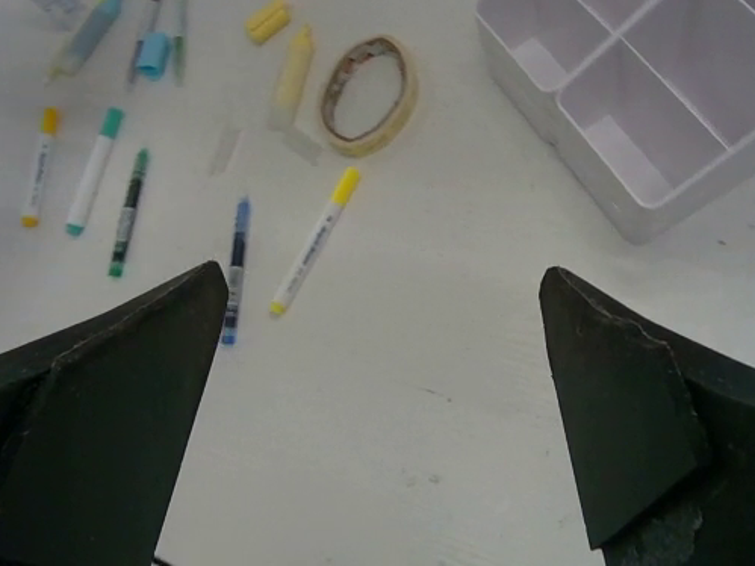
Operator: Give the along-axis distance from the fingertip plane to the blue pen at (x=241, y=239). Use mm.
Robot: 191 mm.
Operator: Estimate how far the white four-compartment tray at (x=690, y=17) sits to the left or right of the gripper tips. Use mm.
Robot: Right 175 mm.
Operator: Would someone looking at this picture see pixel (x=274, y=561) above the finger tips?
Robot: No.
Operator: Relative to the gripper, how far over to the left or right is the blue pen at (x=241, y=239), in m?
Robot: Left 0.124 m.
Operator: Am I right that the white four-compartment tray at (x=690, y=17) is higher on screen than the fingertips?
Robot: Yes.
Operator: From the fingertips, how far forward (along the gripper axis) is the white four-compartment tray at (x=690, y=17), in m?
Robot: 0.234 m.
